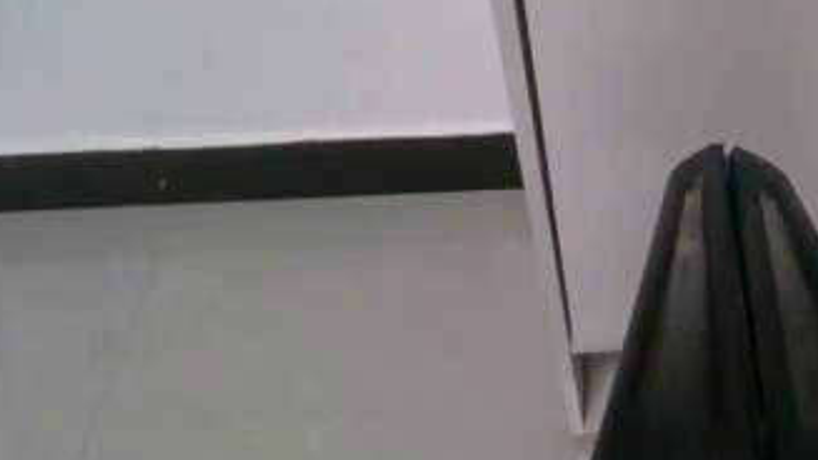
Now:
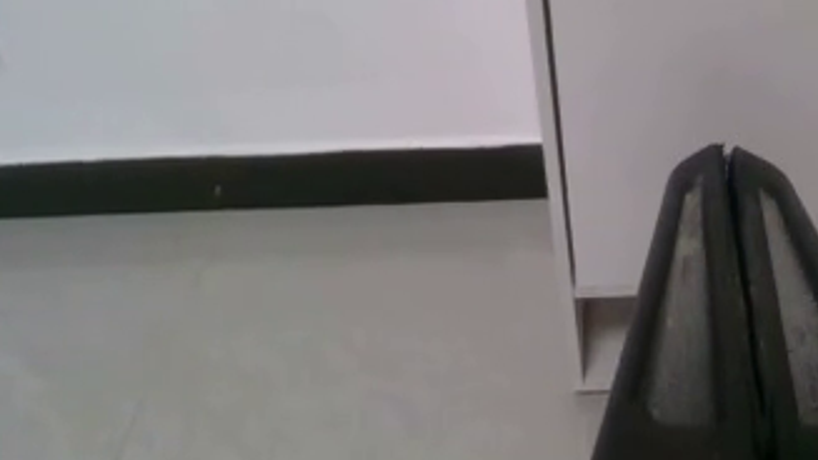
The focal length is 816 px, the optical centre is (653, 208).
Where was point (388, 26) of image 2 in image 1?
[340, 2]
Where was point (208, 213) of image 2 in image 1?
[152, 209]
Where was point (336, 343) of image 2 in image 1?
[297, 370]
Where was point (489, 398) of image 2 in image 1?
[470, 438]
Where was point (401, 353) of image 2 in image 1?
[371, 382]
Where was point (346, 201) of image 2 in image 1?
[307, 194]
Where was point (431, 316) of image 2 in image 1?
[405, 336]
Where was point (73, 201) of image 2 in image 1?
out of view
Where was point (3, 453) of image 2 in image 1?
out of view
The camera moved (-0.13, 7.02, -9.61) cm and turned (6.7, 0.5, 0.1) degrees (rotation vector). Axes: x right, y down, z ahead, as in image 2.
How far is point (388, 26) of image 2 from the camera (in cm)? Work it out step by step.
Same point in image 1: (340, 2)
Lens distortion: small
With the camera's turn undone = (340, 2) rotated by (-6.7, -0.5, -0.1) degrees = (339, 101)
Shift in y = 101 - 26 = 75 px
Pixels from centre = 101 - 208 = -107 px
Depth = (focal length · move down - pixels from centre · move ahead) / shift = (816 · 7.02 - (-107) · (-9.61)) / 75 = (5728.32 - 1028.27) / 75 = 4700.05 / 75 = 62.7 cm
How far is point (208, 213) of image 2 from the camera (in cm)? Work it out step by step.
Same point in image 1: (152, 209)
Lens distortion: small
With the camera's turn undone = (152, 209) rotated by (-6.7, -0.5, -0.1) degrees = (139, 306)
Shift in y = 306 - 213 = 93 px
Pixels from centre = 306 - 208 = 98 px
Depth = (focal length · move down - pixels from centre · move ahead) / shift = (816 · 7.02 - 98 · (-9.61)) / 93 = (5728.32 - (-941.78)) / 93 = 6670.1 / 93 = 71.7 cm
